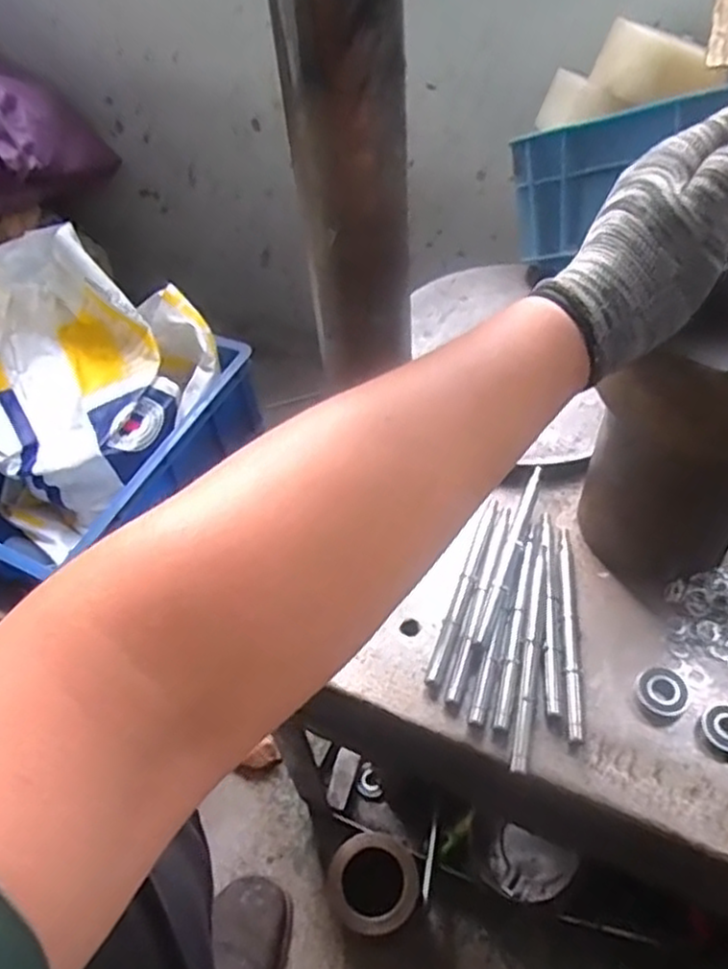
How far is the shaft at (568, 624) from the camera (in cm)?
51.0
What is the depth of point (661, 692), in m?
0.473
